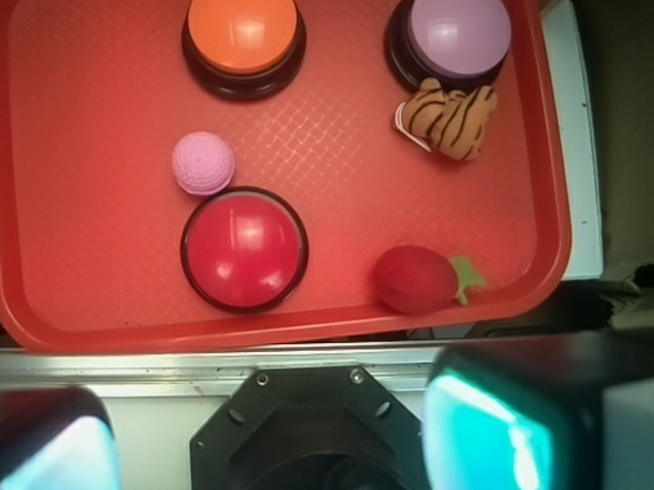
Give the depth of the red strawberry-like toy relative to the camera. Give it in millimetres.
287 millimetres
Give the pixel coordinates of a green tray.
No green tray in view
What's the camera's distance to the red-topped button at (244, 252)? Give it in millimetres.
272 millimetres
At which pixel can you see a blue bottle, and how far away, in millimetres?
Not in view
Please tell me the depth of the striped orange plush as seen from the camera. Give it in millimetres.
298 millimetres
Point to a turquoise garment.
Not in the image
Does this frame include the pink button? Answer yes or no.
Yes
